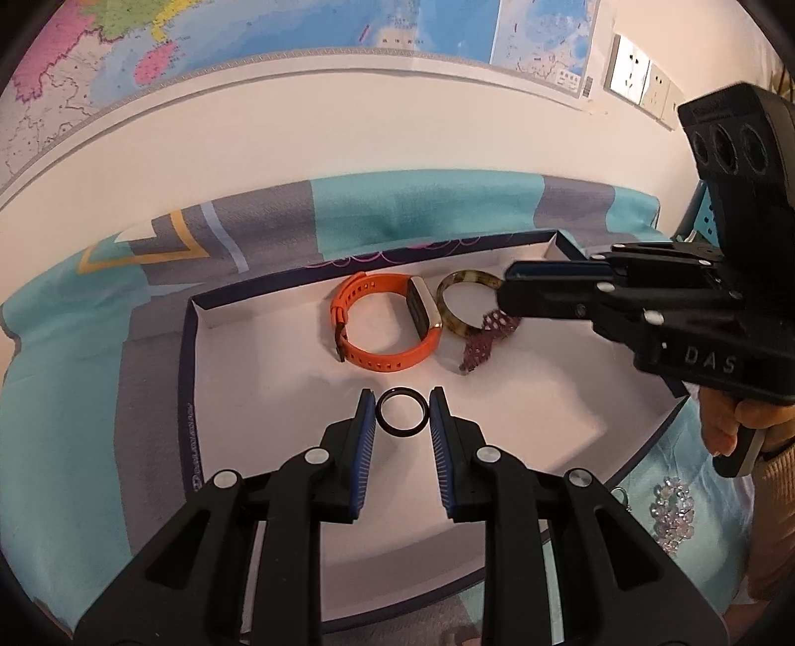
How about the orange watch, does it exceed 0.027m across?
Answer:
yes
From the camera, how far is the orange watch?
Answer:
0.177m
